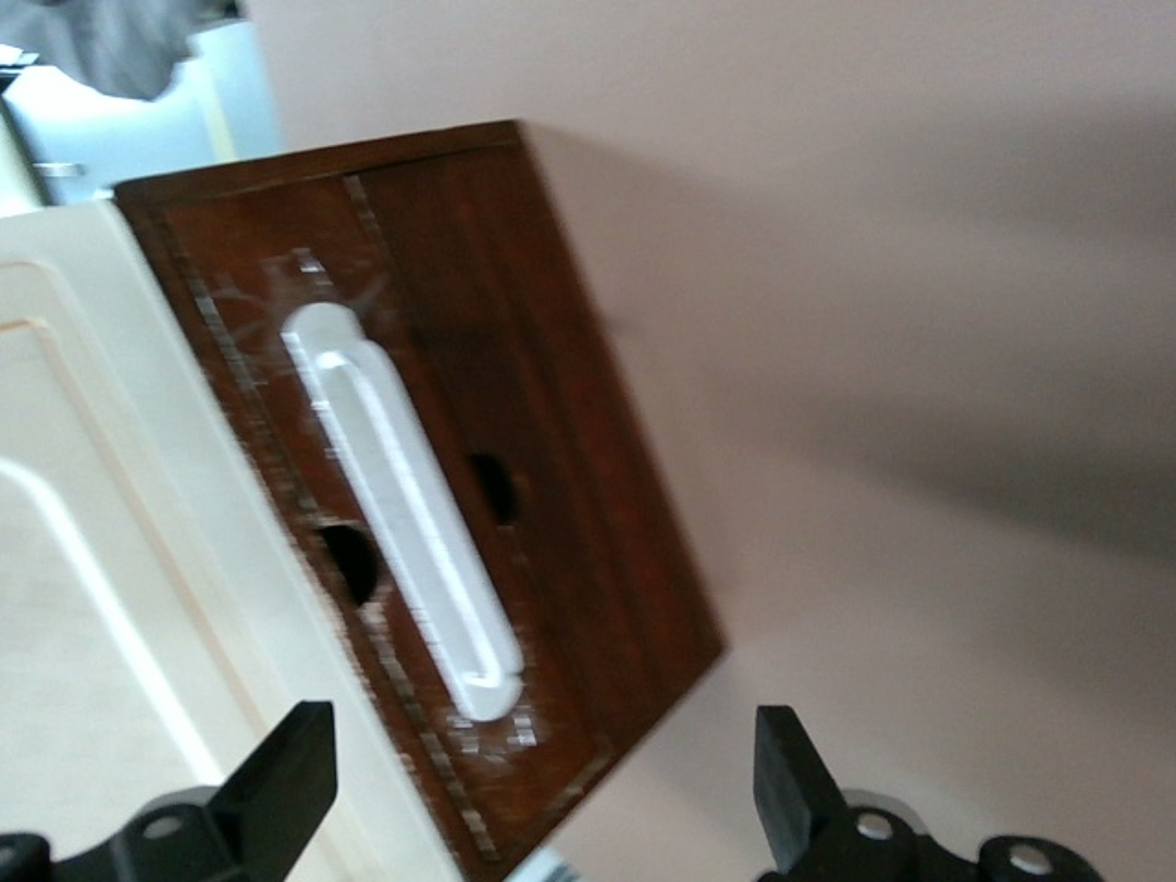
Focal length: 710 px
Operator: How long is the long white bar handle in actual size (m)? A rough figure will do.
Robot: 0.21 meters.
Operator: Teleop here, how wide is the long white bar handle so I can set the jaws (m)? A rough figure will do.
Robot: 0.04 meters.
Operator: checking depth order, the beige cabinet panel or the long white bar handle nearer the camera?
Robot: The beige cabinet panel.
